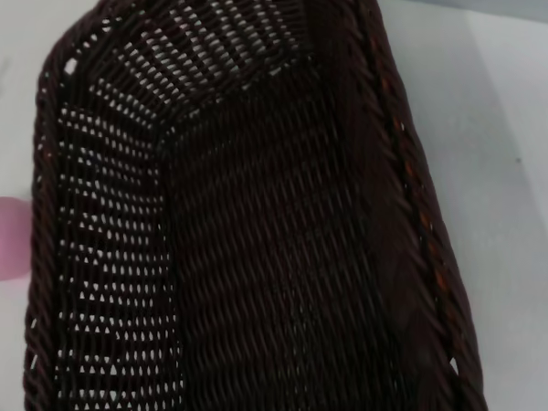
What's the camera's distance to the spot at x=188, y=121?

40.4 centimeters.

Depth of the spot at x=205, y=115 from the viewer?

40.1 centimeters.

How far apart are the spot at x=188, y=121 and the spot at x=339, y=147 in real space, point to point?

12.1 centimeters.

Give me the range from the camera to the spot at x=347, y=392.

30.1 centimeters.

Need to know the nearer one: the spot at x=260, y=100 or the spot at x=282, y=368.

The spot at x=282, y=368.

Checking: how far is the spot at x=260, y=100 from the spot at x=205, y=115?

4.4 centimeters.

Does the spot at x=209, y=352 fall at a range of less than 69 centimeters from the camera?

Yep.

